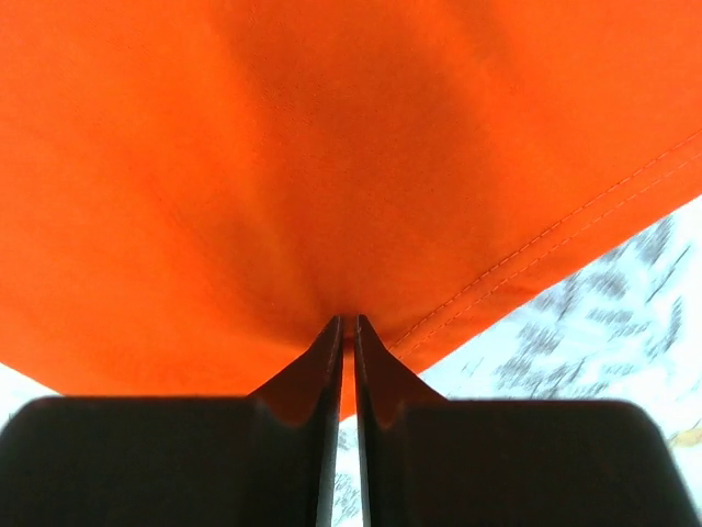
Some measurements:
is the surface at x=567, y=350 nearer to camera compared to the surface at x=138, y=33
Format: JSON
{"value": false}
The surface at x=638, y=257 is how far from the surface at x=506, y=280? (in m) Format: JSON
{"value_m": 0.045}
Estimate the real-world distance between the surface at x=138, y=33 and the surface at x=30, y=379. (in m) Format: JSON
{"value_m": 0.135}
Give the depth of the surface at x=97, y=334 relative to the camera. (in m) Format: JSON
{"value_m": 0.150}
Is the surface at x=638, y=257 further away from the camera than the surface at x=222, y=38? Format: JSON
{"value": true}
I'd like to know the distance between the surface at x=97, y=334 and the surface at x=567, y=350. (in m) Format: JSON
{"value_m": 0.172}
